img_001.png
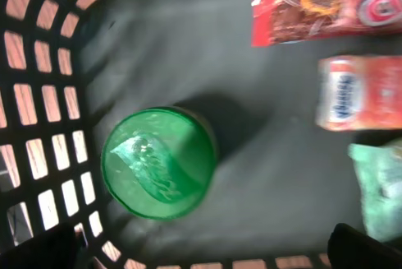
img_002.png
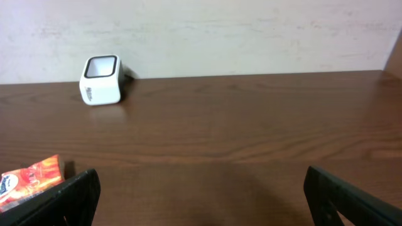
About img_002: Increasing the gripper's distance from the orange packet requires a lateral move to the right.
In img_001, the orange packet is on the right.
